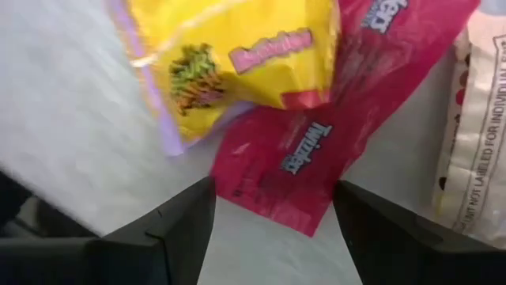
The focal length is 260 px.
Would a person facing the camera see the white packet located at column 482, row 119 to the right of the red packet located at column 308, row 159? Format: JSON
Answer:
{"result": "no"}
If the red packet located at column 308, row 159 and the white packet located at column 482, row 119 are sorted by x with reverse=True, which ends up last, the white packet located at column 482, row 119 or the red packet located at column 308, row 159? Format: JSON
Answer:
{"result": "the red packet"}
